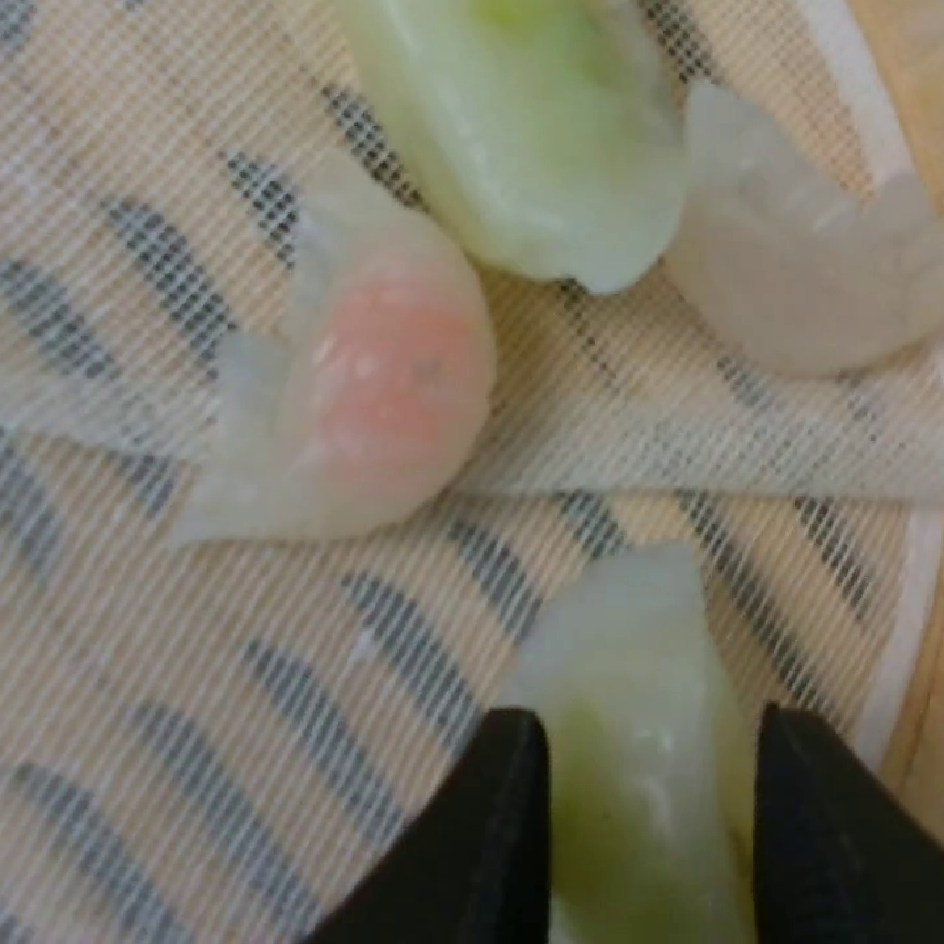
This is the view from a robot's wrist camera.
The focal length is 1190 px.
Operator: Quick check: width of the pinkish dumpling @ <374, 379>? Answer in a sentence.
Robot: The physical width of the pinkish dumpling @ <374, 379> comes out to 3.0 cm.
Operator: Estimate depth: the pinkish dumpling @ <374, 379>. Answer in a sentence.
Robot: The pinkish dumpling @ <374, 379> is at a depth of 13.2 cm.
